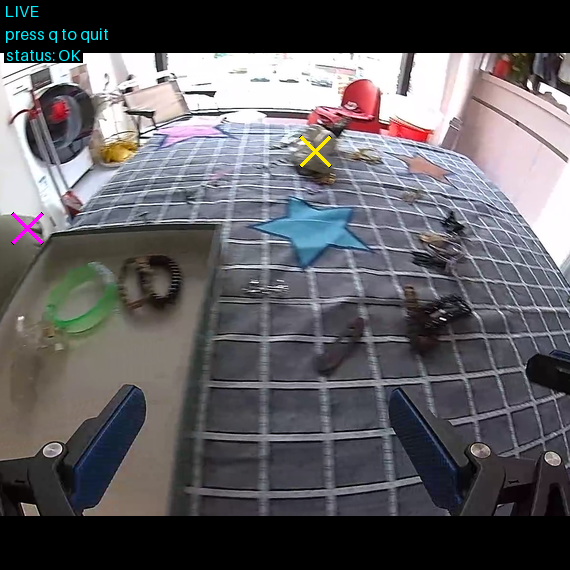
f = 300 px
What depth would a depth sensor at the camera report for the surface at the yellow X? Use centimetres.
40.3
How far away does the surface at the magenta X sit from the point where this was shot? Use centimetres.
41.3
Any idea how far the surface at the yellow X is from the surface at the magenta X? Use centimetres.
56.0
